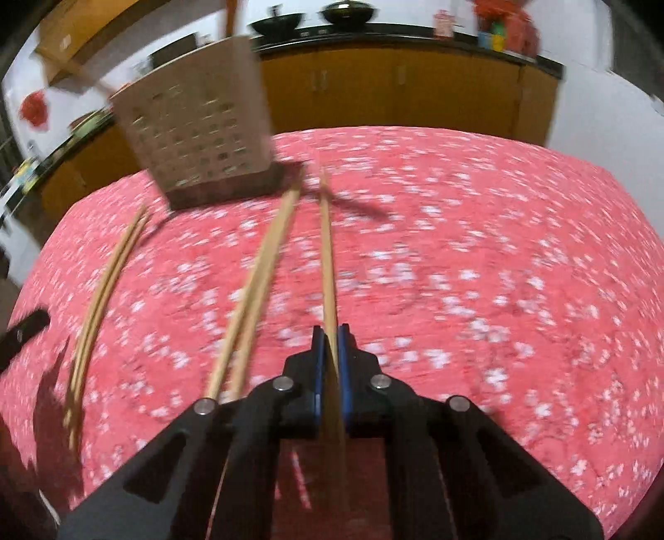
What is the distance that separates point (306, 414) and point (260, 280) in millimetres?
104

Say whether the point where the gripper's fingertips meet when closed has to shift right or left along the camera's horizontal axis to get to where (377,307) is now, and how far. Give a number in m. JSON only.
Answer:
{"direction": "right", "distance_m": 0.024}

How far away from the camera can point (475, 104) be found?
1.03 metres

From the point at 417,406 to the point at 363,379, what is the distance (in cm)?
2.2

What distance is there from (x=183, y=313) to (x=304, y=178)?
0.520 feet

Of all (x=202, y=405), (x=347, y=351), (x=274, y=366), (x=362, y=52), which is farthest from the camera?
(x=362, y=52)

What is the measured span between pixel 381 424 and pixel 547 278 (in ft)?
0.53

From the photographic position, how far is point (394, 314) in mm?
135

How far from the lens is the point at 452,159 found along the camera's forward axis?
23.7cm

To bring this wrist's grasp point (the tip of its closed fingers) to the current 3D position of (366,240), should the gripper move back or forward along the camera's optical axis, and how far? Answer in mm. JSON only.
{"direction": "forward", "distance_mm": 42}

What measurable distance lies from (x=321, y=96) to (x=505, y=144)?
1079 mm

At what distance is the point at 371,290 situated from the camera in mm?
146

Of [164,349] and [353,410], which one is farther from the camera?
[164,349]

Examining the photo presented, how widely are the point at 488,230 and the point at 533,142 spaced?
70.52 inches

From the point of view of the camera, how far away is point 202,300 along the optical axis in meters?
0.15

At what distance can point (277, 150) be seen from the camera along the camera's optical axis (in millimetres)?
272

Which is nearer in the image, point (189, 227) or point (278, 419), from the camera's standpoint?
point (278, 419)

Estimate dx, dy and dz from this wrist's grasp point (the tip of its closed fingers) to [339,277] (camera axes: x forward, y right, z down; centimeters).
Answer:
(2.5, 0.4, -3.3)

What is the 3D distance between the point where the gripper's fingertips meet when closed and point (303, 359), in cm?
4.0

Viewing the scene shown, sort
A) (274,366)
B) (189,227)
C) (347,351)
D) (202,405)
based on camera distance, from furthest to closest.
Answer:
1. (189,227)
2. (274,366)
3. (347,351)
4. (202,405)

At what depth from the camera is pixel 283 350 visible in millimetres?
129

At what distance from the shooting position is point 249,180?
0.688ft

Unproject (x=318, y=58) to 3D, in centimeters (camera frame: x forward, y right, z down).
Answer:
(88.5, -5.8, -99.3)

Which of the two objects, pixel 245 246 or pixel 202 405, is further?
pixel 245 246

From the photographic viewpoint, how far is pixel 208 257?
17.7 centimetres

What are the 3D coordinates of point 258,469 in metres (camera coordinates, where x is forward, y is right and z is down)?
(0.045, -0.017, 0.047)

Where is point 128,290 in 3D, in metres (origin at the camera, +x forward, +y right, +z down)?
(0.165, -0.172, 0.017)
